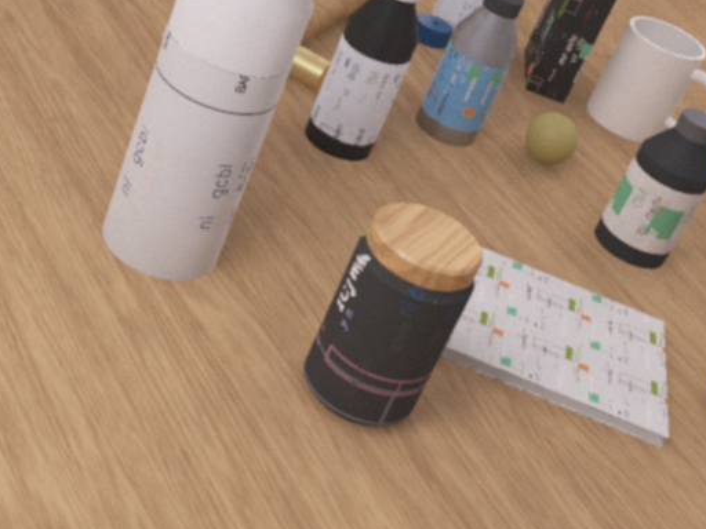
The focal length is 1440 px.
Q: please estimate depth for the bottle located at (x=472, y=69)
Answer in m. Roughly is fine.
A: roughly 1.13 m
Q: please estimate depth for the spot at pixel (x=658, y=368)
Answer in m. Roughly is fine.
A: roughly 0.99 m
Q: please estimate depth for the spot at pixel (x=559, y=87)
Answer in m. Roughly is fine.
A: roughly 1.31 m
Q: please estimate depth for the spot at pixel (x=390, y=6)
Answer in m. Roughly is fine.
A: roughly 1.03 m
